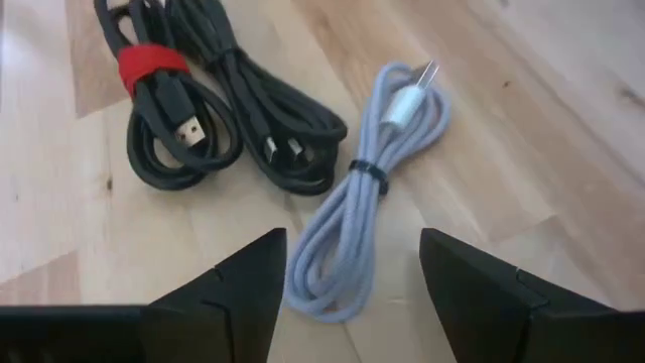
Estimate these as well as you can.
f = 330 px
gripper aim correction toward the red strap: Left 3.6 in, up 2.2 in
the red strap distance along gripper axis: 2.4 in
